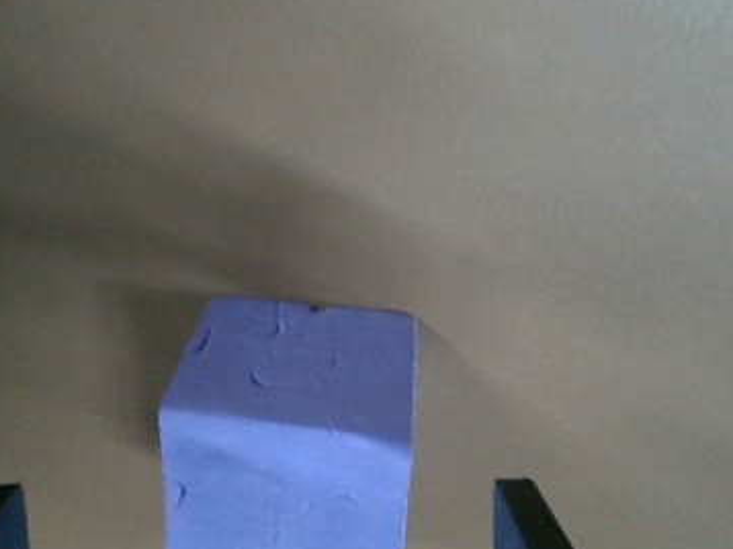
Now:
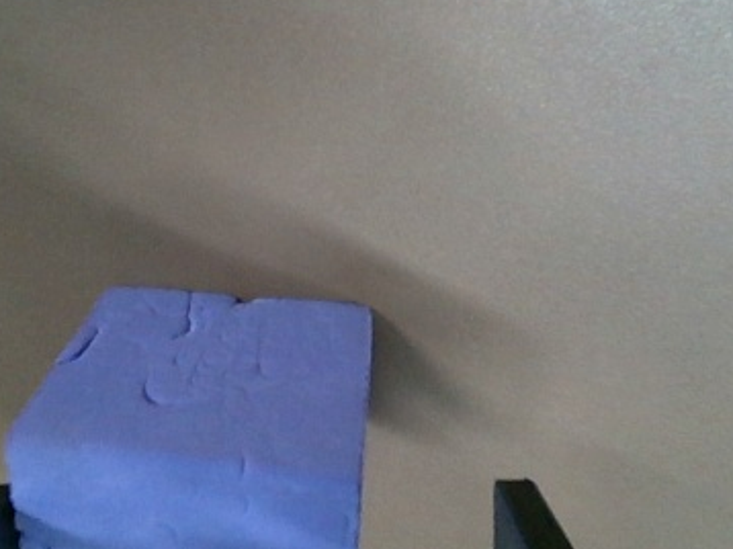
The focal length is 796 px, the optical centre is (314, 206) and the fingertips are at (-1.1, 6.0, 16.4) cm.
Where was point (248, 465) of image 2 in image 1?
[333, 431]
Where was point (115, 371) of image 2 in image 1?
[229, 361]
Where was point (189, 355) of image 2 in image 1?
[281, 350]
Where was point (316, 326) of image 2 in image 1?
[374, 330]
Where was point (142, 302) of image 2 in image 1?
[241, 309]
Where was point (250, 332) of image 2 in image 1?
[325, 334]
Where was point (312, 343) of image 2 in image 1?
[372, 342]
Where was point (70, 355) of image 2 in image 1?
[194, 348]
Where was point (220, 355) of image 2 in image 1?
[304, 351]
